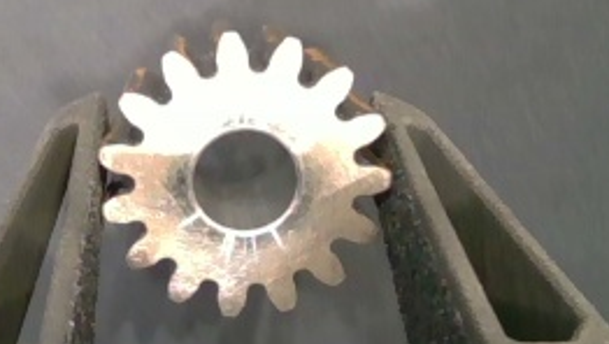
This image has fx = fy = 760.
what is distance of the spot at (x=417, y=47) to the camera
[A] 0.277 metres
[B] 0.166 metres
B
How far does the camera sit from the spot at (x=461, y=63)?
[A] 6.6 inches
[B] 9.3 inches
A
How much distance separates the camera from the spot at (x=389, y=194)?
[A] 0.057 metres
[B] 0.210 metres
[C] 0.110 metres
C
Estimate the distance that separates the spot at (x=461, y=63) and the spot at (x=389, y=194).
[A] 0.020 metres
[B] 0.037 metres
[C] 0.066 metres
C
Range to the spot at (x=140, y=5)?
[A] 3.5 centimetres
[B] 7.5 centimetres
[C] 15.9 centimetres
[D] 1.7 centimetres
C
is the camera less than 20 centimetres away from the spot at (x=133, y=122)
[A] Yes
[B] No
A
